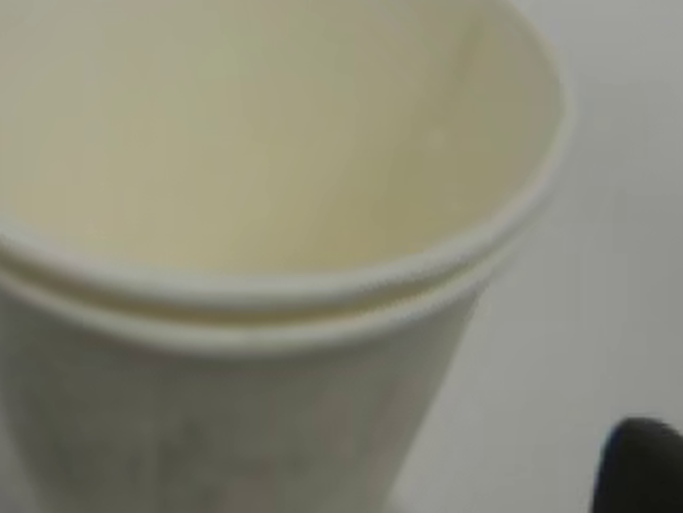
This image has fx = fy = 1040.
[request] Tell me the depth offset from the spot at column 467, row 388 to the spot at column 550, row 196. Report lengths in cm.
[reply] 3.6 cm
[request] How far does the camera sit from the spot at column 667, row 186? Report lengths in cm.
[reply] 24.5 cm
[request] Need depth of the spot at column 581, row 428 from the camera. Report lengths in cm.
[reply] 19.0 cm
